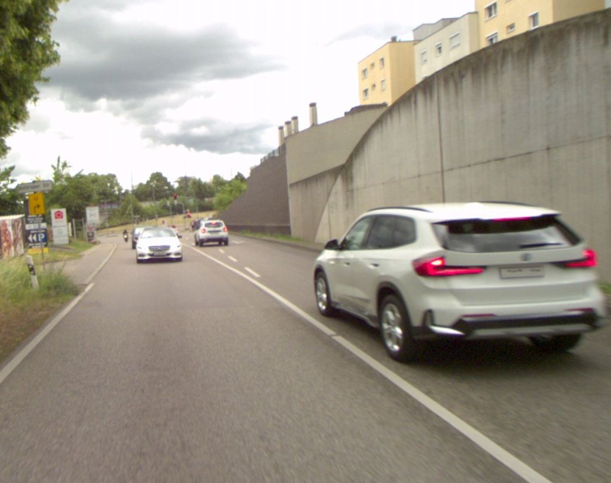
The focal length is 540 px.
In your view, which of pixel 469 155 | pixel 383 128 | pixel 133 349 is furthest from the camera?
pixel 383 128

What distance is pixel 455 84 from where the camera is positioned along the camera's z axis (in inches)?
529

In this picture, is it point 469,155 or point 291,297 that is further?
point 469,155

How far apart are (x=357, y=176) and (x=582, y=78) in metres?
11.0

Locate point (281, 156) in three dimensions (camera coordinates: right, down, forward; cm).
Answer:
(-204, -582, 3770)

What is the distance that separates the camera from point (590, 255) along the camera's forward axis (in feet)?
15.9

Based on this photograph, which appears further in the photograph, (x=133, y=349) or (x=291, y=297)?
(x=291, y=297)

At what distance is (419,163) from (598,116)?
619 centimetres

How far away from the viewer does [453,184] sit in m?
13.9

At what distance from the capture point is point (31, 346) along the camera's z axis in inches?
265

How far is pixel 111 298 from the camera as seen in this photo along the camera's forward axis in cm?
1158

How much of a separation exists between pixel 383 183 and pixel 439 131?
12.8 feet

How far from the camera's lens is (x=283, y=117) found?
51.6m

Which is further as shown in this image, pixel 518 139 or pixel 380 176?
pixel 380 176

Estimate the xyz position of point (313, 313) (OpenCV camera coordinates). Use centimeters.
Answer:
(1, 105, 811)

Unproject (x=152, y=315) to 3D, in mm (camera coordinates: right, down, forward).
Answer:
(-2815, 1346, 9331)

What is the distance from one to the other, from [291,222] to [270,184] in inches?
435

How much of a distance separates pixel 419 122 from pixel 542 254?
36.6ft

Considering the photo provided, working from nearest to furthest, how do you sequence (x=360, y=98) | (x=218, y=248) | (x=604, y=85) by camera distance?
(x=604, y=85), (x=218, y=248), (x=360, y=98)

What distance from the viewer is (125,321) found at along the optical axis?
8.71 meters

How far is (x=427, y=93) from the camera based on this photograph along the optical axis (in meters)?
14.8

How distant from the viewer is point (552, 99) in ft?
34.4

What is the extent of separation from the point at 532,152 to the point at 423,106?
457 cm
